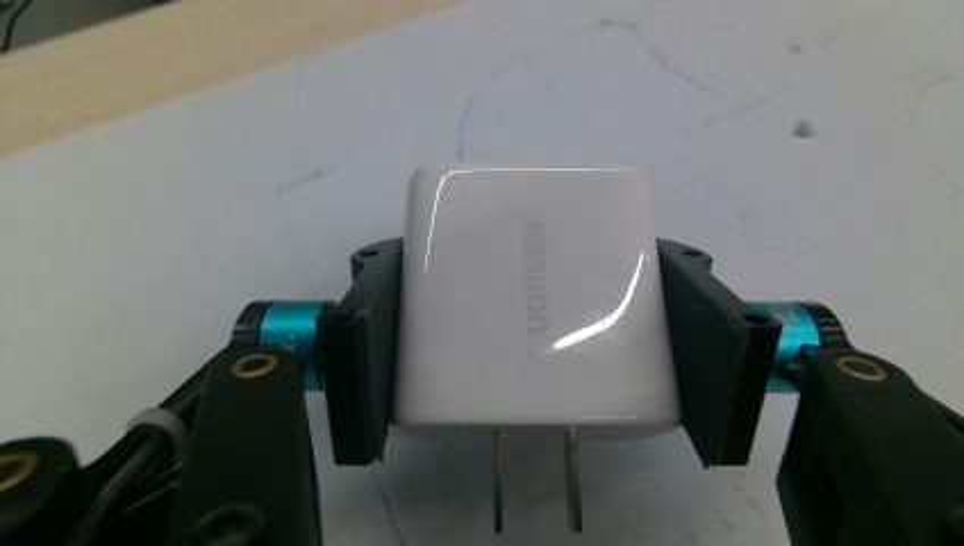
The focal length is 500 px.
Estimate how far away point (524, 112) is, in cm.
15.1
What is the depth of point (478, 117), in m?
0.150
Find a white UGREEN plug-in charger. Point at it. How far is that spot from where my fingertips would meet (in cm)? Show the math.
Where the fingertips would meet: at (524, 305), depth ≈ 11.4 cm
White UGREEN plug-in charger: at (533, 337), depth ≈ 8.5 cm
Forward = object depth - fingertip depth = 8.5 - 11.4 = -2.9 cm
Right of the fingertips ≈ -0.1 cm
Down from the fingertips ≈ 0.4 cm
Straight-line distance = √(forward² + right² + down²) = √((-2.9)² + (-0.1)² + 0.4²) = 2.9 cm
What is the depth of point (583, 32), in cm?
16.4
